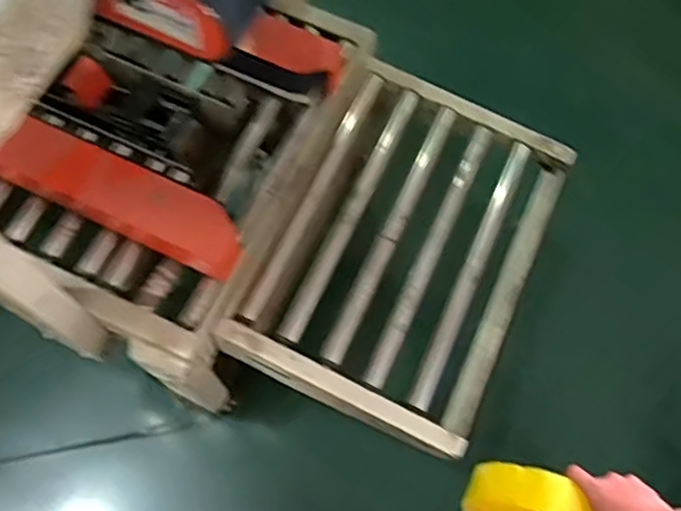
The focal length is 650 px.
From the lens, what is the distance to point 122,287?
1.009 meters

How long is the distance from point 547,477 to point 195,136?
78.3cm

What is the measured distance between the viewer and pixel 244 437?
1.422m

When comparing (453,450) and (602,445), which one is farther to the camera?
(602,445)

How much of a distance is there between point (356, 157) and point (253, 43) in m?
0.256

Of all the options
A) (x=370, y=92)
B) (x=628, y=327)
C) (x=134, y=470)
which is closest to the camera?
(x=370, y=92)

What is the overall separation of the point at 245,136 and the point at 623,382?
1027mm

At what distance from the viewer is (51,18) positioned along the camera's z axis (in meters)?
0.500

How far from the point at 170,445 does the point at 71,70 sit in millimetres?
793

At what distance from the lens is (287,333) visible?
1008 millimetres

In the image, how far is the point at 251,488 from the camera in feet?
4.597

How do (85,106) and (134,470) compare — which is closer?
(85,106)

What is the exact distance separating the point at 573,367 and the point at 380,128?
748 millimetres

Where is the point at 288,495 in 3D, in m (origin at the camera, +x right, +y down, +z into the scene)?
(-0.111, 0.518, 1.399)

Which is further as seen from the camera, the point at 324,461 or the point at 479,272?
the point at 324,461

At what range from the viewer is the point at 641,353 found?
1507mm

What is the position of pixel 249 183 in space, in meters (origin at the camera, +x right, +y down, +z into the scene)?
(-0.197, -0.156, 1.408)

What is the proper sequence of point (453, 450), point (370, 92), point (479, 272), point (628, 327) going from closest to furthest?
1. point (453, 450)
2. point (479, 272)
3. point (370, 92)
4. point (628, 327)

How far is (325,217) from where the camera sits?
107.6 cm

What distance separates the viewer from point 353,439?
1426 mm

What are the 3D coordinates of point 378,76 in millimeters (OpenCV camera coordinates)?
(67, -317, 1148)

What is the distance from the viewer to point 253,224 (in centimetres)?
103.0

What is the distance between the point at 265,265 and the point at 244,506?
656 millimetres
